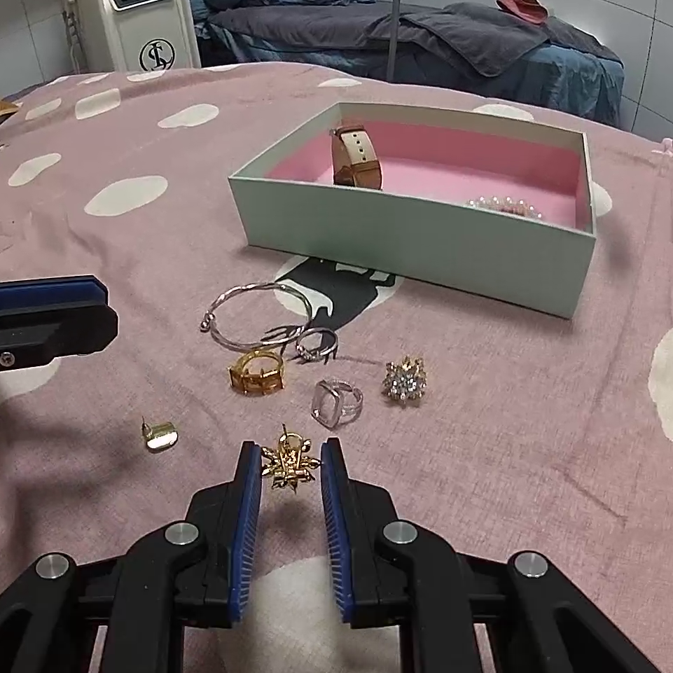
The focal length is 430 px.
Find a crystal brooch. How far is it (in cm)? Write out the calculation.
Position in the image: (404, 382)
Edges: (404, 356), (404, 405)
Size in the image = 405 - 356 = 49 px
Actual size ~ 1.9 cm
Distance from the camera = focal length * actual size / size in the image = 430 * 1.9 / 49 = 16.7 cm
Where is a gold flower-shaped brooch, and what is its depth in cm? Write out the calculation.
Position in the image: (287, 463)
Edges: (270, 482), (310, 440)
Size in the image = sqrt((310 - 270)**2 + (482 - 440)**2) = 58 px
Actual size ~ 1.8 cm
Distance from the camera = focal length * actual size / size in the image = 430 * 1.8 / 58 = 13.3 cm
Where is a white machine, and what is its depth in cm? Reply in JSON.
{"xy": [128, 10], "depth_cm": 103.7}
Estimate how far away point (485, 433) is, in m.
0.15
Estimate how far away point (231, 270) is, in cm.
24.8
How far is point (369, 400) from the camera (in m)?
0.17
